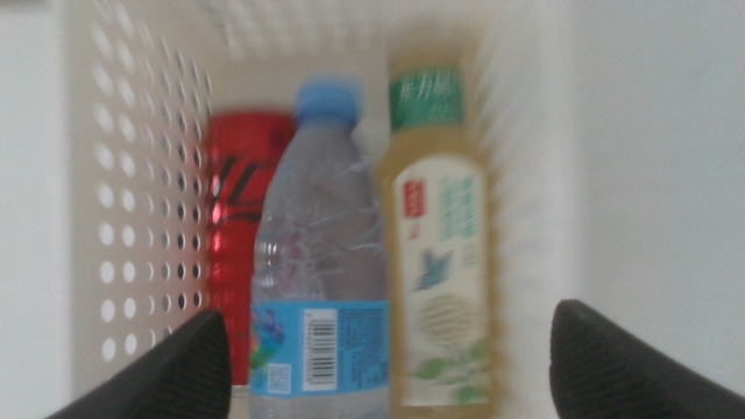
1. Find the left/right offset of the dustbin at pixel x=139, y=210 relative to the tips of the gripper.
a: right 0.115 metres
b: left 0.115 metres
b: left 0.115 metres
2. How far sideways must you move the gripper to be aligned with the red can at pixel x=239, y=256?
a: left 0.077 metres
b: right 0.077 metres
a: left 0.077 metres
3. tcp to the red can at pixel x=239, y=256 along the approach axis, how far
a: 0.160 metres
b: 0.019 metres
c: 0.079 metres
d: 0.039 metres
a: 0.160 metres
4. How far is it, along the gripper's heading, from the fingertips to the dustbin at pixel x=139, y=210?
a: 0.029 metres
b: 0.135 metres
c: 0.013 metres
d: 0.063 metres
b: 0.135 metres
5. What distance is the yellow-liquid bottle at pixel x=440, y=268 from the camera at?
a: 0.243 metres
b: 0.112 metres
a: 0.243 metres
6. Could you tell me how far to the left or right the yellow-liquid bottle at pixel x=440, y=268 is from the fingers?
a: left 0.027 metres
b: right 0.027 metres
b: right 0.027 metres
